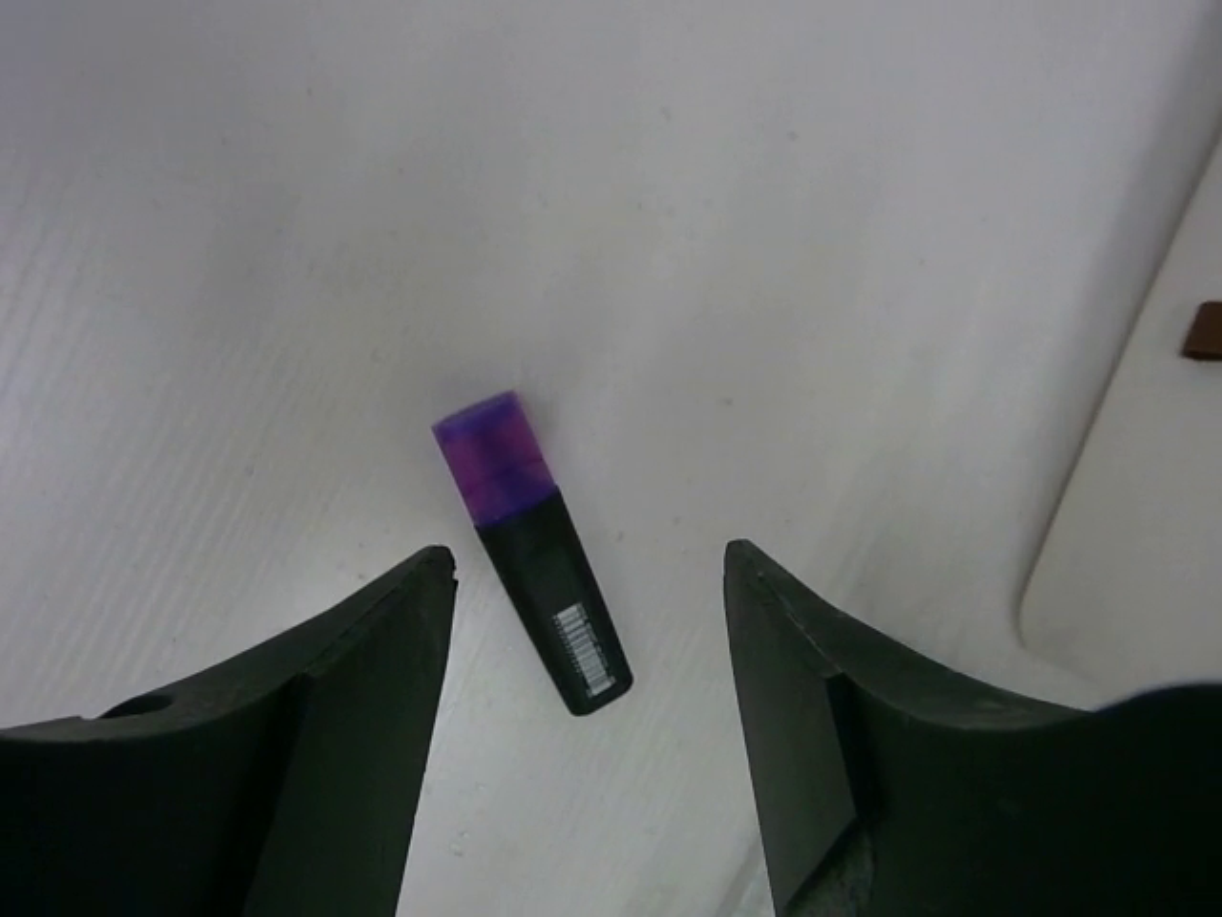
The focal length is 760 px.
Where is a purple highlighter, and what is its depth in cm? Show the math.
Pixel: (489, 447)
Opposite edges: (499, 573), (578, 538)
Size in the image = sqrt((578 - 499)^2 + (573 - 538)^2) = 86 px
Actual size ≈ 2.6 cm
Distance = focal length * actual size / size in the image = 760 * 2.6 / 86 = 23.0 cm
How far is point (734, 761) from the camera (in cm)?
27.7
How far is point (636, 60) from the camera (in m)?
0.226
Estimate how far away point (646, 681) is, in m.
0.259
